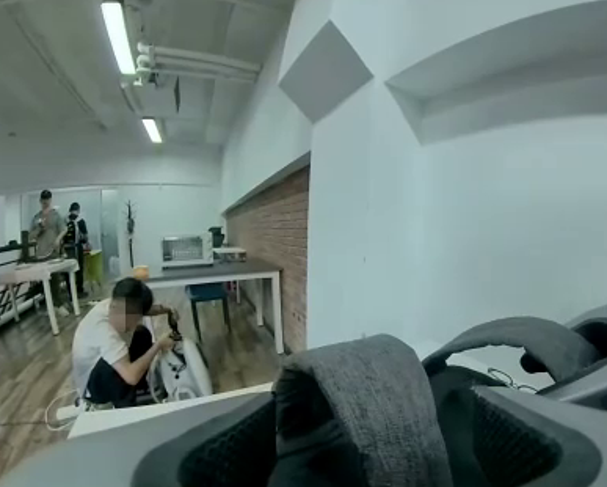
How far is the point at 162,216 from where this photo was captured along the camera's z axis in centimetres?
551.3

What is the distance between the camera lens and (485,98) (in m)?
0.465

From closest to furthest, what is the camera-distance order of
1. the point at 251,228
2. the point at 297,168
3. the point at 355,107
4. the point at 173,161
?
the point at 355,107 < the point at 297,168 < the point at 251,228 < the point at 173,161

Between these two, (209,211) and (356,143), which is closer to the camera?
(356,143)

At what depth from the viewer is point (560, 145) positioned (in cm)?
30.1

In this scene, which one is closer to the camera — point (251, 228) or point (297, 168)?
point (297, 168)

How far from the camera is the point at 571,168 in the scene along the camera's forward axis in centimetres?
28.1

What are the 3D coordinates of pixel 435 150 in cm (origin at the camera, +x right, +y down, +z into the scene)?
(37.5, -29.6, 62.6)

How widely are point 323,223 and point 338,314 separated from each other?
1.063 ft

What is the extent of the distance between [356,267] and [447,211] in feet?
1.012

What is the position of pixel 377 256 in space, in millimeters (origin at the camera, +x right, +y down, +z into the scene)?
(198, 34, 626)

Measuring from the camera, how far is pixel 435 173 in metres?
0.627

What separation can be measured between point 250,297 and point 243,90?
3.121 metres

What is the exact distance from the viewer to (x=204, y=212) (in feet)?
19.479

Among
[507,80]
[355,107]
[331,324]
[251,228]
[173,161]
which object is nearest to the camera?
[507,80]

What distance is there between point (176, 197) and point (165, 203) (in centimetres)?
28.4

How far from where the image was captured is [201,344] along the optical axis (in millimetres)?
2397

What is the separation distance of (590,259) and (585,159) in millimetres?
211

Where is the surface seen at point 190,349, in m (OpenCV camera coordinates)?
(-0.746, 0.637, 1.441)

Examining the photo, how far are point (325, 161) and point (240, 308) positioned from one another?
3.055 meters

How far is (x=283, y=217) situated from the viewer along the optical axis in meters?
2.037

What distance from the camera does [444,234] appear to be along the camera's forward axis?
592mm

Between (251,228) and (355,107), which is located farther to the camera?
(251,228)
